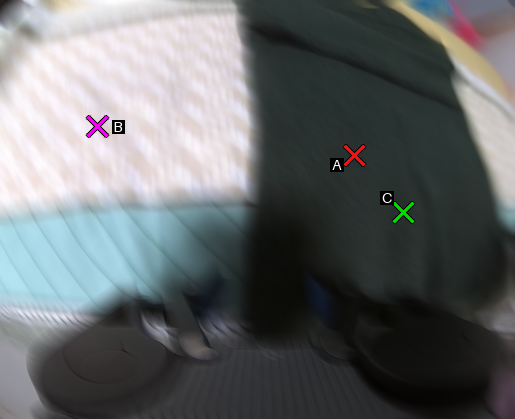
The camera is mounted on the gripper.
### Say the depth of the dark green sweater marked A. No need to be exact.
20 cm

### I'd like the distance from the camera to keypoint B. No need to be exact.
16 cm

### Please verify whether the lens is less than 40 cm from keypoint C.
Yes

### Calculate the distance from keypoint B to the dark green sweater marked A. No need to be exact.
23 cm

